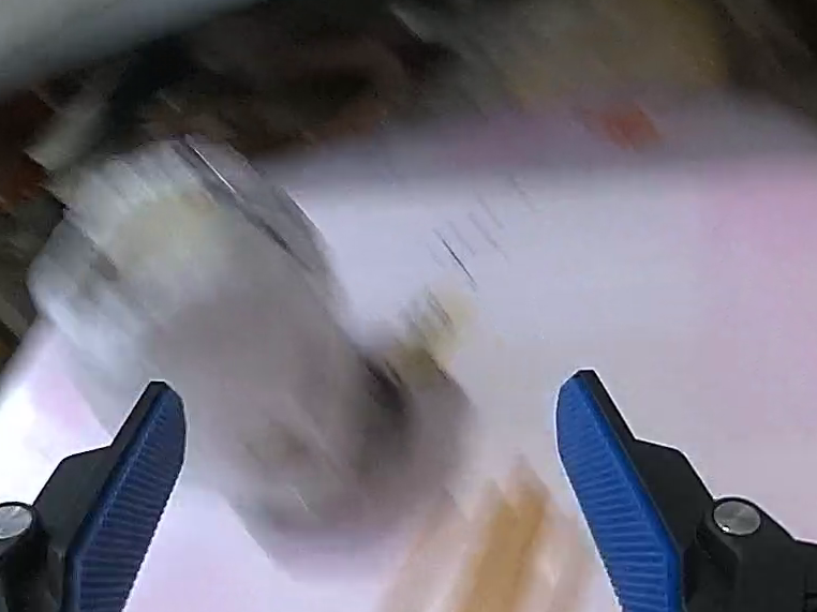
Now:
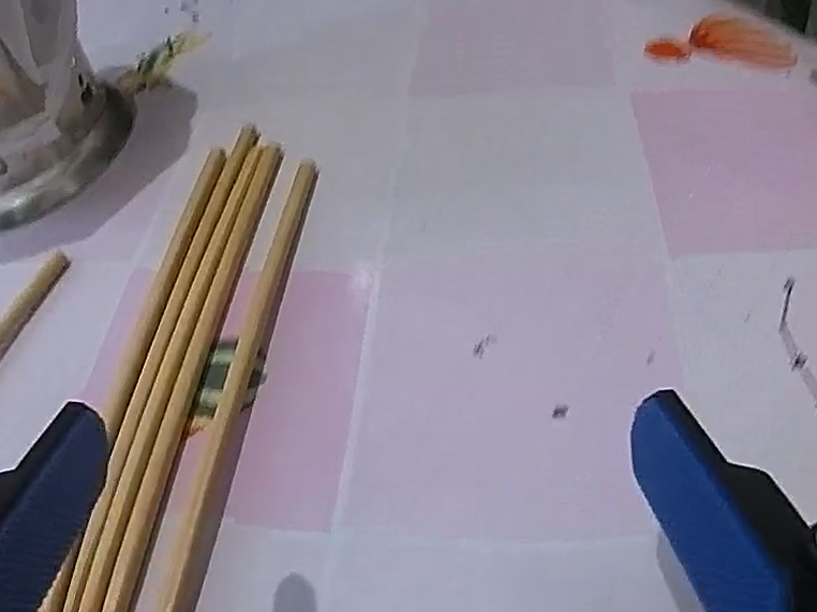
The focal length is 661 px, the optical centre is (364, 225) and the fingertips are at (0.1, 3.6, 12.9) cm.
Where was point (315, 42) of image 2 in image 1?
[588, 334]
